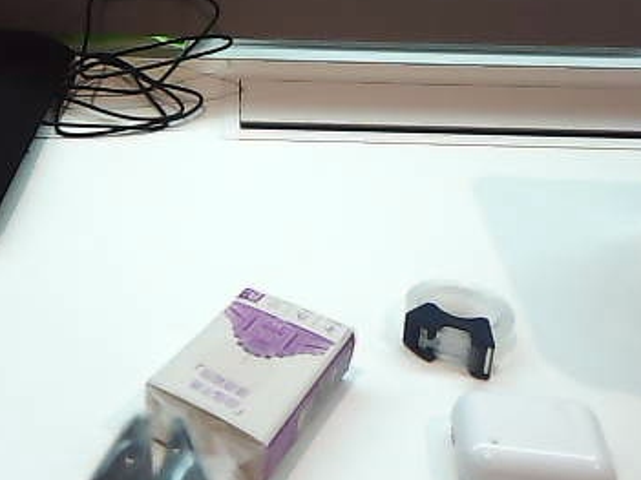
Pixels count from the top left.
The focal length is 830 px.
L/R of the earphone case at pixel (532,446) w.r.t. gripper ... Right.
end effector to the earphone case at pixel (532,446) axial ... 14 centimeters.
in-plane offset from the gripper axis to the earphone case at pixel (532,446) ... Right 11 centimeters, then down 17 centimeters.
